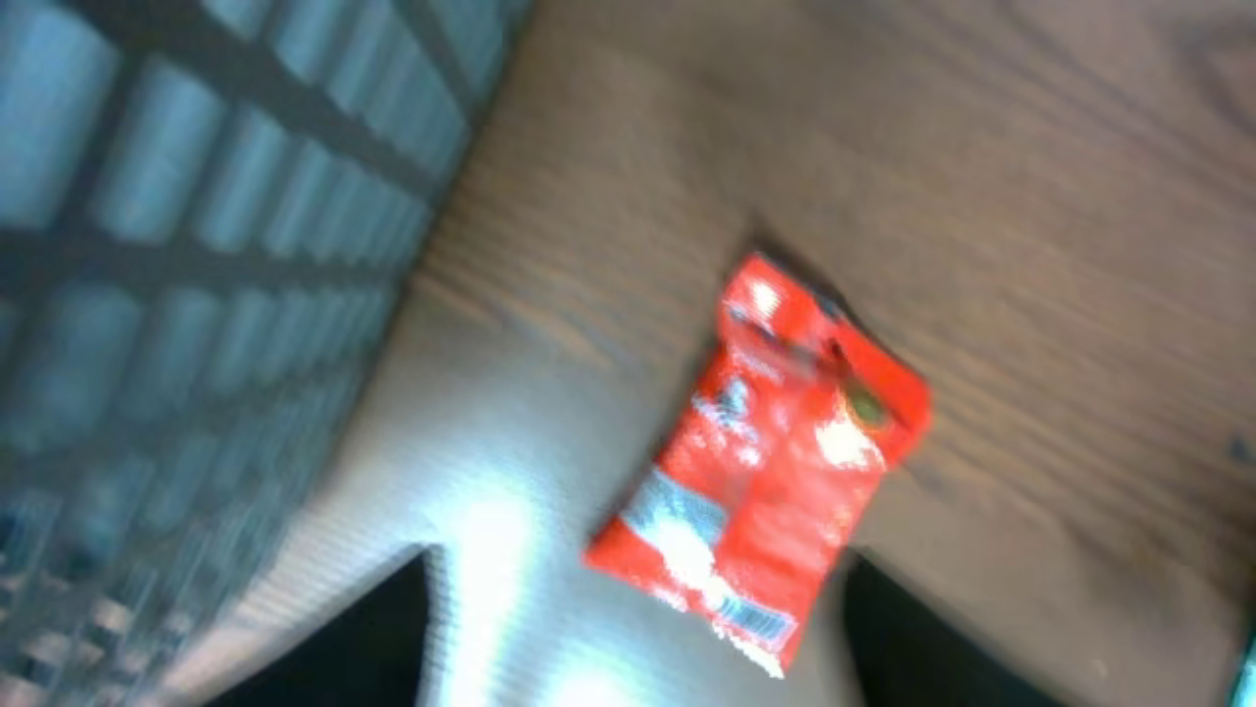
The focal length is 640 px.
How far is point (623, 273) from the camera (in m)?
0.310
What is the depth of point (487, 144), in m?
0.305
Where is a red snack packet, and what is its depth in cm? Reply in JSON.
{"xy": [805, 415], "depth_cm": 28.0}
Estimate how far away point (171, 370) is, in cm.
12.5
